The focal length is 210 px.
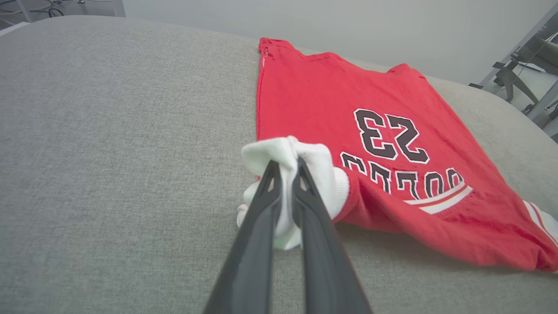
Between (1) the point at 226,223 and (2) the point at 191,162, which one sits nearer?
(1) the point at 226,223

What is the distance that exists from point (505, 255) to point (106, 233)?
328 millimetres

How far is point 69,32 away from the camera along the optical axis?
0.947ft

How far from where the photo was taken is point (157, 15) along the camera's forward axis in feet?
1.87

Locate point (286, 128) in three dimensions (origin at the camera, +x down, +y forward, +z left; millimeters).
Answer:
(-24, 234, -9)

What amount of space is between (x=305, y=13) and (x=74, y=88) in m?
0.55

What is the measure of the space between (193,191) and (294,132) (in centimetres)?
11.8

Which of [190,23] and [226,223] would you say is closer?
[226,223]

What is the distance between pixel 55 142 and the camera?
171 mm

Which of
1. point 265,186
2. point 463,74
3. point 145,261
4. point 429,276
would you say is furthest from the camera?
point 463,74

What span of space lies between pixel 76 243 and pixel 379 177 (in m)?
0.25

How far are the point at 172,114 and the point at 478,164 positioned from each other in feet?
1.22

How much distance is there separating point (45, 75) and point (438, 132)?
1.610ft

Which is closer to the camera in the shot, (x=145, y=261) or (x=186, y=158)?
(x=145, y=261)

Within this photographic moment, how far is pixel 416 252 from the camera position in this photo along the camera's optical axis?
0.18 metres

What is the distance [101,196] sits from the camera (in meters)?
0.15

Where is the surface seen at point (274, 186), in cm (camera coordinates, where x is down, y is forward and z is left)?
(1.4, 8.5, 0.1)

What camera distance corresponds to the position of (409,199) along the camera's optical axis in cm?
21.2

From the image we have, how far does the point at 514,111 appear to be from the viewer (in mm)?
477

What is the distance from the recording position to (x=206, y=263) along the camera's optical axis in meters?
0.15

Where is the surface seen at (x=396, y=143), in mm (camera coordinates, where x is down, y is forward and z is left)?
(-9, 259, -146)

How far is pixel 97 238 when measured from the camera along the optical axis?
0.14 m

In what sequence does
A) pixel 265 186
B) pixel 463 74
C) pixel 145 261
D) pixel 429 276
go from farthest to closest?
pixel 463 74
pixel 429 276
pixel 145 261
pixel 265 186
